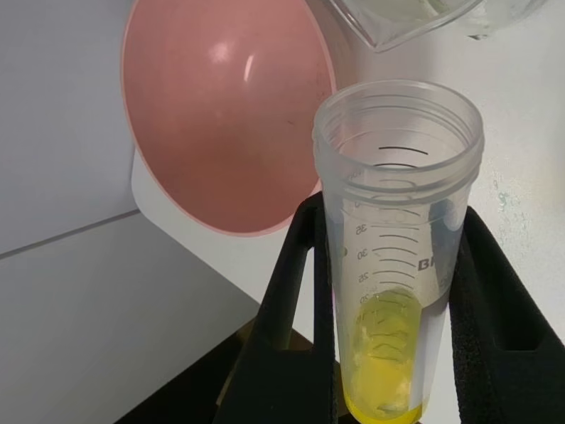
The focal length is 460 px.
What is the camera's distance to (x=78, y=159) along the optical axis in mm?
387

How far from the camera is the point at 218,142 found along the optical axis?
324mm

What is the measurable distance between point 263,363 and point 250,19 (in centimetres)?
25.6

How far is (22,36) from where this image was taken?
1.004ft

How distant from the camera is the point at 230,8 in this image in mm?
283

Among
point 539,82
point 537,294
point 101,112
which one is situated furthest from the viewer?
point 101,112

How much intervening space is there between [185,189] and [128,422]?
67.9 centimetres

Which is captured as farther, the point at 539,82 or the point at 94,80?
the point at 94,80

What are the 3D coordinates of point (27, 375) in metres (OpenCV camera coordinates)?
(-0.244, 0.159, 0.474)

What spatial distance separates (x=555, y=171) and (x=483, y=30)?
0.086m

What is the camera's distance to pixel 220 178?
1.026ft

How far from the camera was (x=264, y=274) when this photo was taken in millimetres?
390

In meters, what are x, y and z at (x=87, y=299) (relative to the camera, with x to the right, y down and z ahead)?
(-0.194, 0.089, 0.488)

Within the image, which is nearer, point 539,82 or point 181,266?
point 539,82

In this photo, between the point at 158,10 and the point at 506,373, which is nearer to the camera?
the point at 506,373

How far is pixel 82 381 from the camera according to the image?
56.2cm

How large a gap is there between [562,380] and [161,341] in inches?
26.24

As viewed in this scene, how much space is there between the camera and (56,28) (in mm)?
319

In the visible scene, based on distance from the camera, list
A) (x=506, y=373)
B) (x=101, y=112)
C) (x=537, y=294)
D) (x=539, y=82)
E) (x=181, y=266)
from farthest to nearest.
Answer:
1. (x=181, y=266)
2. (x=101, y=112)
3. (x=537, y=294)
4. (x=539, y=82)
5. (x=506, y=373)

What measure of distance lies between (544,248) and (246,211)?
179mm

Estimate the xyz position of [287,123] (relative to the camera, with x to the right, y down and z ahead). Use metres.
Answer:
(0.005, -0.060, 0.314)

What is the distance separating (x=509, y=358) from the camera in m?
0.070

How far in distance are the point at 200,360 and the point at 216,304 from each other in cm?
25.8
